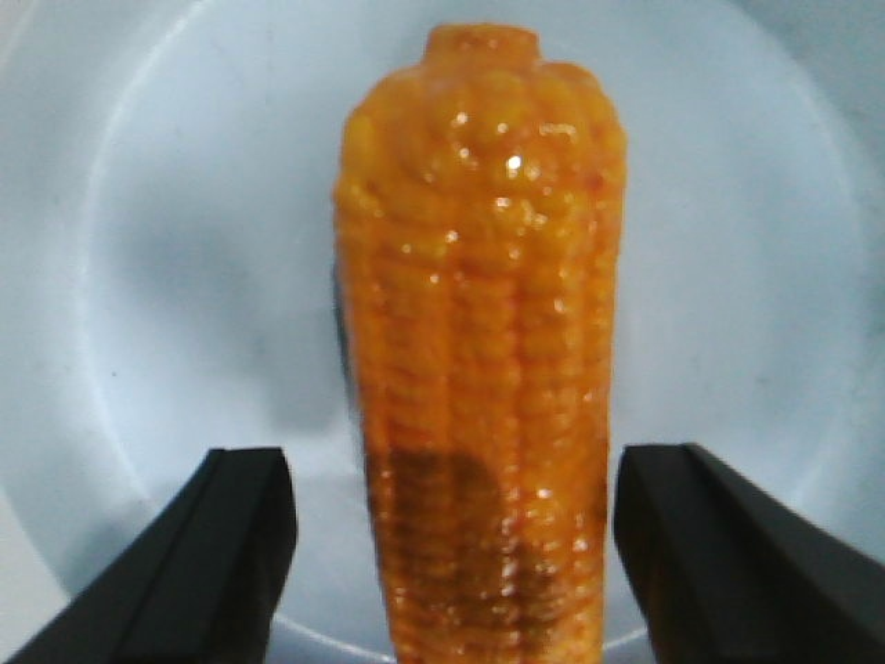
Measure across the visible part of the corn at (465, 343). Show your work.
True span ≈ 4.0 cm
Edge pixels: (349, 343), (610, 343)
Apparent span = 610 − 349 = 261 px
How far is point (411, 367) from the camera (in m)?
0.099
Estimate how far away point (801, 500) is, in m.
0.140
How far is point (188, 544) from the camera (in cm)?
8.6
